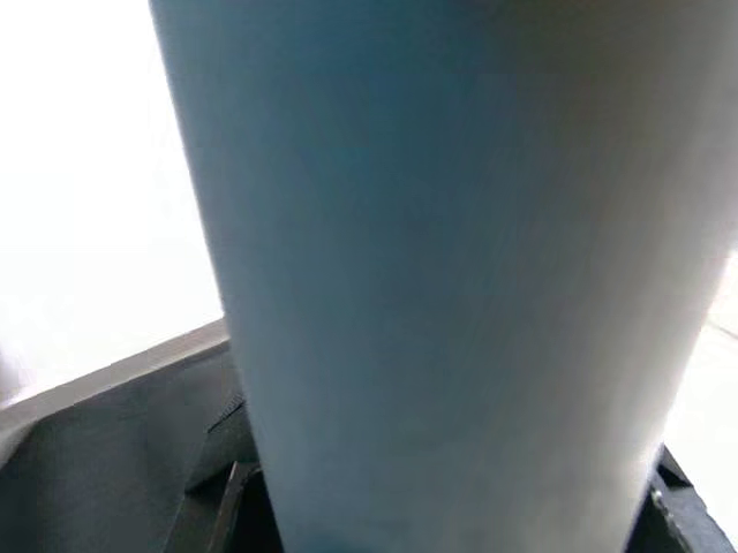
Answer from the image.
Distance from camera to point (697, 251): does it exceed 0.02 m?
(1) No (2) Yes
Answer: 2
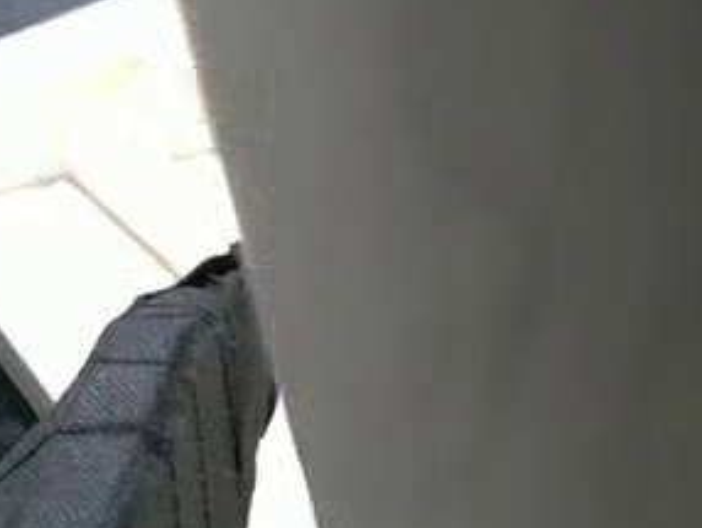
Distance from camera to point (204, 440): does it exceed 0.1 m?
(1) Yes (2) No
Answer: 2
